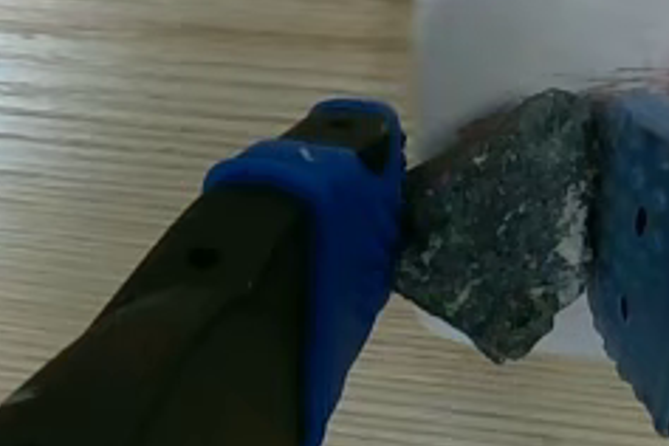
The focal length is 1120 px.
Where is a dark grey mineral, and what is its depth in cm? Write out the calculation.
Location: (495, 255)
Edges: (407, 215), (587, 230)
Size in the image = √((587 - 407)² + (230 - 215)²) = 181 px
Real size ≈ 2.1 cm
Depth = focal length × real size / size in the image = 1120 × 2.1 / 181 = 13.0 cm
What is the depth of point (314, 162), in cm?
11.3
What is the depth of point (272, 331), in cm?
10.3
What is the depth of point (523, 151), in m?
0.125
